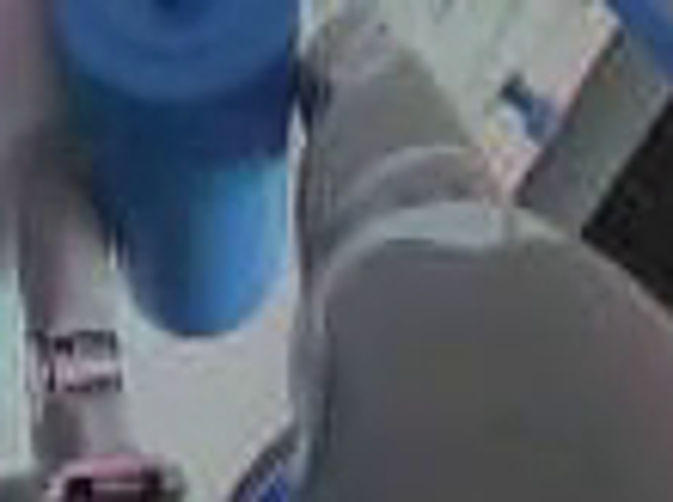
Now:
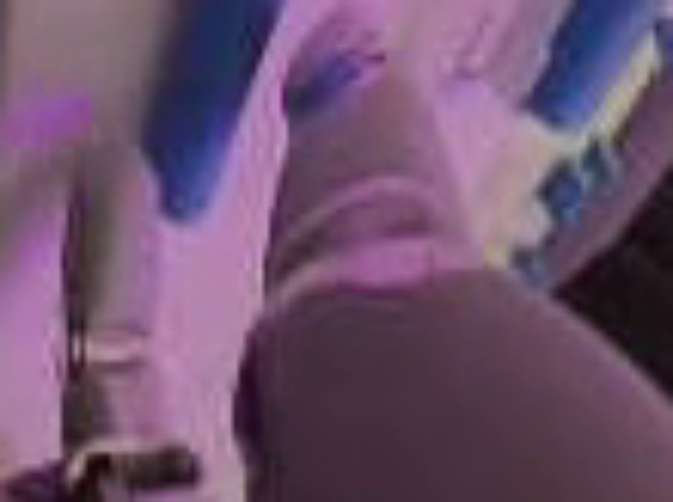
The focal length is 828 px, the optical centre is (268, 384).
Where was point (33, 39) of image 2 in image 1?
out of view
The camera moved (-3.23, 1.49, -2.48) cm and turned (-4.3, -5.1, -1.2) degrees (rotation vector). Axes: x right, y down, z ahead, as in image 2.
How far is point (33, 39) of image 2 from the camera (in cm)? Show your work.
In image 1: out of view, so can't triangulate
Depth by eye ≈ 10.7 cm
